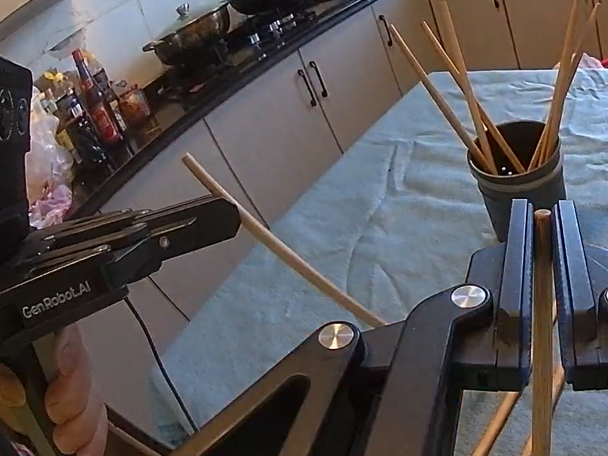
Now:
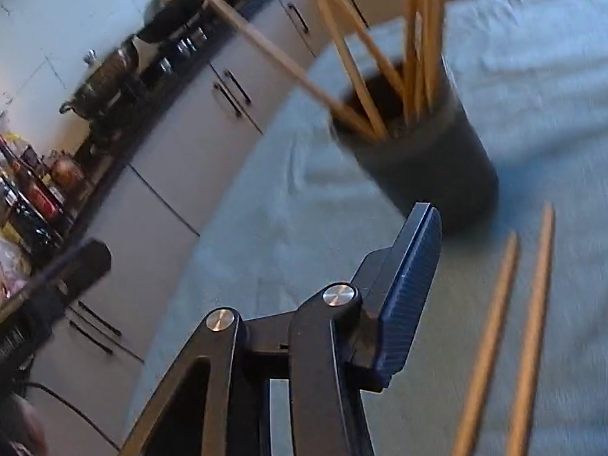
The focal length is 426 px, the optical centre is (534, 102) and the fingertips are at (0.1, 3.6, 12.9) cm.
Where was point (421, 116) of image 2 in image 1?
[539, 165]
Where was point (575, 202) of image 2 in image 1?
out of view
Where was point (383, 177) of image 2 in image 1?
[490, 200]
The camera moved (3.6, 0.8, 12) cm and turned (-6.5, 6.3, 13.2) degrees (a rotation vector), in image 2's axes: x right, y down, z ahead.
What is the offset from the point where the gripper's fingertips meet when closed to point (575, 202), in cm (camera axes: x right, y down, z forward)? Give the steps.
Match in image 1: out of view, so can't triangulate
Depth by eye ≈ 27.0 cm
Right of the camera ≈ 2.7 cm
Down from the camera ≈ 6.5 cm
From the fingertips = (right, down, depth) - fingertips = (2.7, 6.5, 27.0) - (0.1, 3.6, 12.9) = (2.6, 2.9, 14.1) cm
Between the fingers? no
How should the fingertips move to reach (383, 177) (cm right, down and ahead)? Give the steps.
Match in image 1: (490, 200)
Lens distortion: too large to triangulate
Depth by eye ≈ 23.9 cm
Right of the camera ≈ -9.0 cm
Down from the camera ≈ 4.4 cm
From the fingertips = (right, down, depth) - fingertips = (-9.0, 4.4, 23.9) - (0.1, 3.6, 12.9) = (-9.1, 0.8, 11.0) cm
Between the fingers? no
